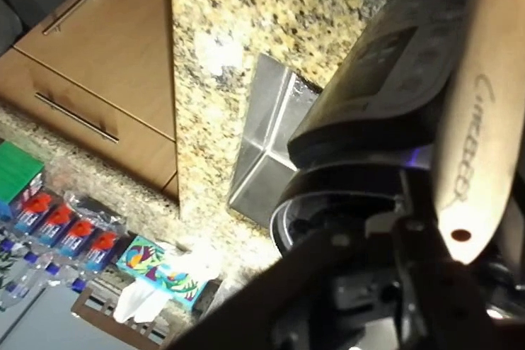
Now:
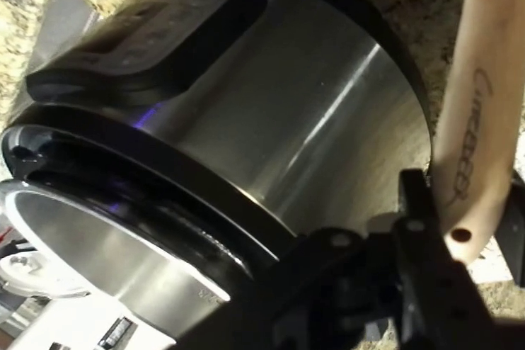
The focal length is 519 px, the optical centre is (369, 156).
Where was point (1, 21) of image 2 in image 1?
[216, 110]
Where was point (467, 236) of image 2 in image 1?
moved
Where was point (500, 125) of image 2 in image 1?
moved
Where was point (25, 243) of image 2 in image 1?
hidden
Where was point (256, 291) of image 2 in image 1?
on the gripper
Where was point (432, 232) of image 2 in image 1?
on the gripper
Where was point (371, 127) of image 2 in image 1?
out of view
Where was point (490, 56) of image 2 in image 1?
moved
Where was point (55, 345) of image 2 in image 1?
out of view
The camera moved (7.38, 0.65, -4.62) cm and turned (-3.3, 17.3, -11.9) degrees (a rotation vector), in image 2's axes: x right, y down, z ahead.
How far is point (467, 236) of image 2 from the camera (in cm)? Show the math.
Same point in image 1: it moved, so can't triangulate
Estimated depth ~ 15.5 cm
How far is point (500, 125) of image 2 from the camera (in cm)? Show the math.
Same point in image 1: it moved, so can't triangulate
Estimated depth ~ 15.1 cm
